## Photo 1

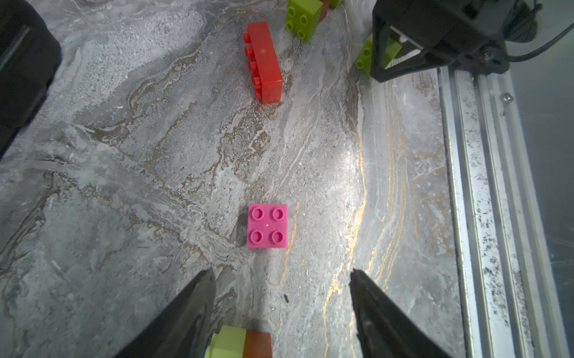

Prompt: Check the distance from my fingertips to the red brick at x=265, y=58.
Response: 16 cm

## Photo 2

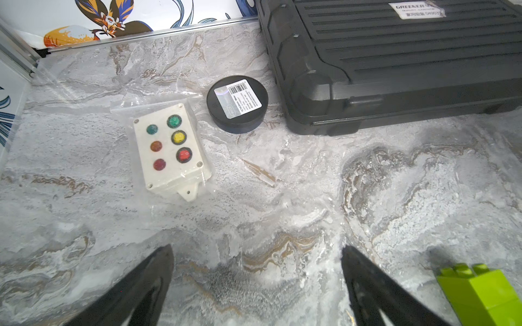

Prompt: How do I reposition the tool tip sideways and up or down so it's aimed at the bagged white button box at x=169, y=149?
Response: 9 cm left and 1 cm up

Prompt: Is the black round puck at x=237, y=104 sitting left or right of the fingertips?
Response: left

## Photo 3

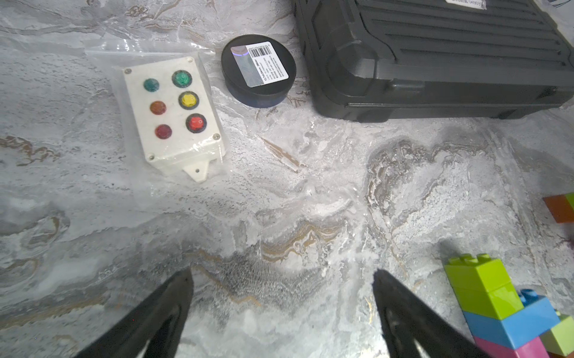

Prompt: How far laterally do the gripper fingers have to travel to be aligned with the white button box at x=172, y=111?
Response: 9 cm left

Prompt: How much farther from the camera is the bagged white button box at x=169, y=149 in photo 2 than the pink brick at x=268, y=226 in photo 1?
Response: 3 cm

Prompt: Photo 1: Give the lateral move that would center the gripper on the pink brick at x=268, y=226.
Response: 1 cm left

